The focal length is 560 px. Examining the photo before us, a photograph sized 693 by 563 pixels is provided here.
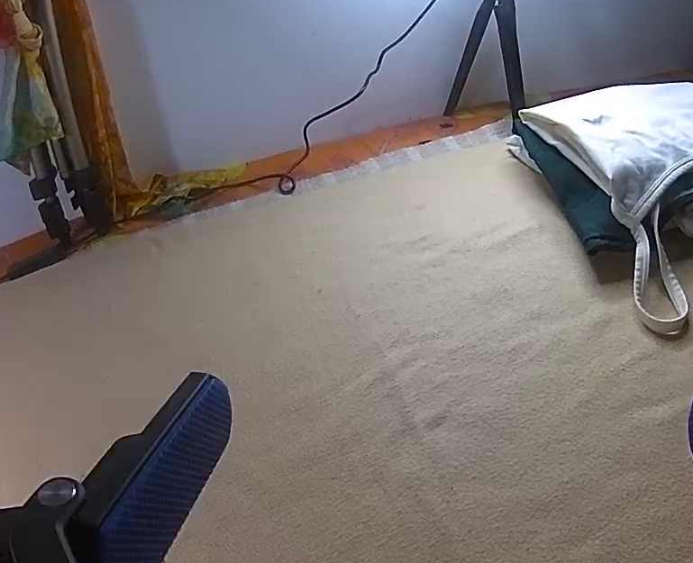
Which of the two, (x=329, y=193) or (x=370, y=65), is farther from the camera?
(x=370, y=65)

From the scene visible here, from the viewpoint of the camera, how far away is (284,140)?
608 mm

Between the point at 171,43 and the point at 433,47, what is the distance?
296 mm

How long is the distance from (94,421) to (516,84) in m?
0.510

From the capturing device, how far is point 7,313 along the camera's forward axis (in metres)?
0.437

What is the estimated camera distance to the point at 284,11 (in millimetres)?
519

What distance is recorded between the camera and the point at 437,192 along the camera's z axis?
0.498m

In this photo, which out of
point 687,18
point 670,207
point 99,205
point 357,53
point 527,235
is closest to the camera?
point 670,207

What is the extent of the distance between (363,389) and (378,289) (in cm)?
9.4

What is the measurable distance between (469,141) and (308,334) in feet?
1.032

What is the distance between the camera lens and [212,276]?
44.2 centimetres

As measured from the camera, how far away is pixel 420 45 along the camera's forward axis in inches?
23.07

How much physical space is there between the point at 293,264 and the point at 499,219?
0.176 m

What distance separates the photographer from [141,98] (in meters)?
0.525

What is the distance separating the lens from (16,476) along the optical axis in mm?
306

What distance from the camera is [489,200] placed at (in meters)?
0.474

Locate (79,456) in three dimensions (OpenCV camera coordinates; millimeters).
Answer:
(-176, 115, 317)

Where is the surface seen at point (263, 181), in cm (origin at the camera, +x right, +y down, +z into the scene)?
(-8.7, -10.1, 56.2)

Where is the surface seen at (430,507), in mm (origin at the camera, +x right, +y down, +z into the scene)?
(38, 117, 265)

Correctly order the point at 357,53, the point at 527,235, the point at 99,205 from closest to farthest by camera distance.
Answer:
the point at 527,235 < the point at 99,205 < the point at 357,53

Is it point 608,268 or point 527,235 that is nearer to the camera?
point 608,268

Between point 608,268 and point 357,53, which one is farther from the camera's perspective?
point 357,53

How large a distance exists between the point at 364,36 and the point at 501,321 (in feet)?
1.201
